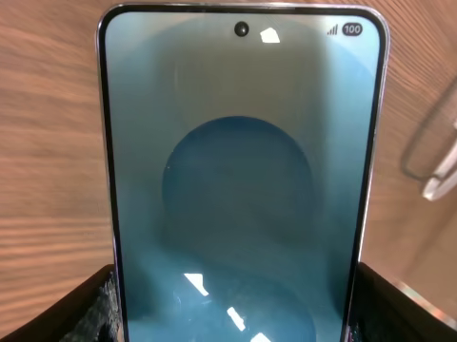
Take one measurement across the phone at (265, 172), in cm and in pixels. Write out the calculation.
Physical span ≈ 7.3 cm
Opposite edges: (108, 172), (369, 172)
Span in the image = 369 - 108 = 261 px
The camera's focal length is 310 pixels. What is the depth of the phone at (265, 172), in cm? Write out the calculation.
Distance = focal length · physical span / span in the image = 310 · 7.3 / 261 = 8.7 cm
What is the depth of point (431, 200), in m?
0.541
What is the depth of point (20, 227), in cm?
13.6
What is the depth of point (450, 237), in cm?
73.6
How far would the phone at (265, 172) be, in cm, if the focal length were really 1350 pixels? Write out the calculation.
Distance = focal length · physical span / span in the image = 1350 · 7.3 / 261 = 37.8 cm
